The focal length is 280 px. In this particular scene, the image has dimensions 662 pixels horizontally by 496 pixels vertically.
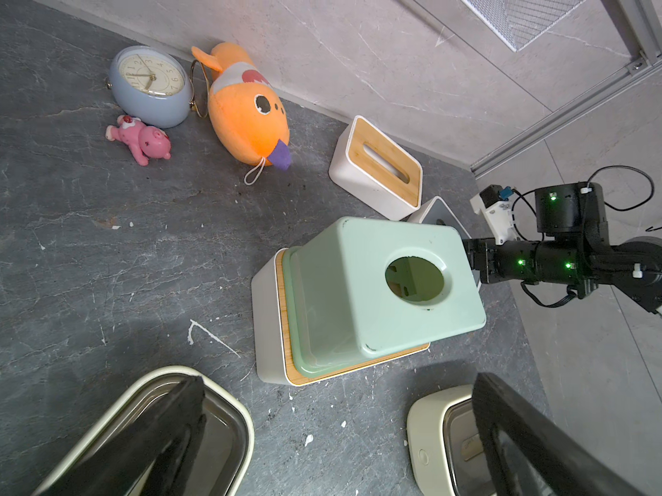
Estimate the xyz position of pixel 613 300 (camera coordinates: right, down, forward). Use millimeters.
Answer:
(635, 109, 603)

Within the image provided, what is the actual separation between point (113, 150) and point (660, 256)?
0.613 metres

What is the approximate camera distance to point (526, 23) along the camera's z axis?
0.374 meters

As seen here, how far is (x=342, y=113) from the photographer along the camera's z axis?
1.994 feet

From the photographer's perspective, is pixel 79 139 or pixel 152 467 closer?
pixel 152 467

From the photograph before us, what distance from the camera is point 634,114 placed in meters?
0.584

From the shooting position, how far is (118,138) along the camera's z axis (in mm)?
336

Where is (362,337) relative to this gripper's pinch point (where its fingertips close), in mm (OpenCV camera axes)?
(20, 12, 104)

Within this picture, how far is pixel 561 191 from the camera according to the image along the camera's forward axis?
1.122ft

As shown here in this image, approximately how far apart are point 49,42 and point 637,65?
103.5 centimetres

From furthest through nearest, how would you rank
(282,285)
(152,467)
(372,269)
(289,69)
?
(289,69) > (282,285) > (372,269) > (152,467)

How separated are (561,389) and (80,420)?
91.3 cm

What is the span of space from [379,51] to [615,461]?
0.936 metres

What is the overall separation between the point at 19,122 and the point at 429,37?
0.581 m

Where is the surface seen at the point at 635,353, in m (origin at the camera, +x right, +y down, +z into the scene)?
(0.646, 0.209, 0.573)

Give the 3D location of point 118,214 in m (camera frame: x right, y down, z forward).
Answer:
(-0.237, -0.036, 0.320)

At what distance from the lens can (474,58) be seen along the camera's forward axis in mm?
521

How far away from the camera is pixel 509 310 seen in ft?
2.245

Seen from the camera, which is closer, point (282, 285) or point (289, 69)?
point (282, 285)

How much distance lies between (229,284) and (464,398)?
0.363 meters

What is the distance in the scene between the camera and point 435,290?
0.300m

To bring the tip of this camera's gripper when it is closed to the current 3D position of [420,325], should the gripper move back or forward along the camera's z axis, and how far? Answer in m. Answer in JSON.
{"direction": "forward", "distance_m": 0.137}

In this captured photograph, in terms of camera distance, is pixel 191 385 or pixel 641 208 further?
pixel 641 208

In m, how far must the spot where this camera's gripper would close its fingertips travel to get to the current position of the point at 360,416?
0.342

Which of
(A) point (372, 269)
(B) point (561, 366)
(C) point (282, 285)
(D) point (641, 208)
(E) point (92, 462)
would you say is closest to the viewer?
(E) point (92, 462)

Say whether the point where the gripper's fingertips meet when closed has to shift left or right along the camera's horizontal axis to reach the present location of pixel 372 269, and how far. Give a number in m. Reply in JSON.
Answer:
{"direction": "right", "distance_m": 0.031}

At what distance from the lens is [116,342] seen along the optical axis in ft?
0.934
